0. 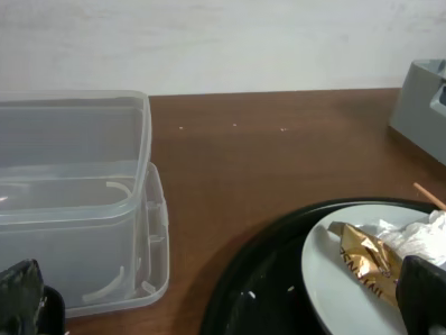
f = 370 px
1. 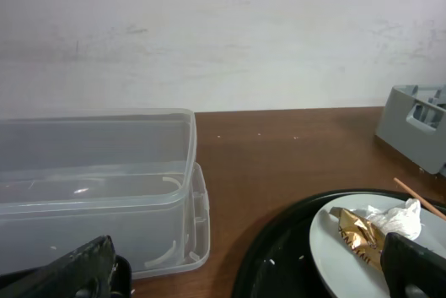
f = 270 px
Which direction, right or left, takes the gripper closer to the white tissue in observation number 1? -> right
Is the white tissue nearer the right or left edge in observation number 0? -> right
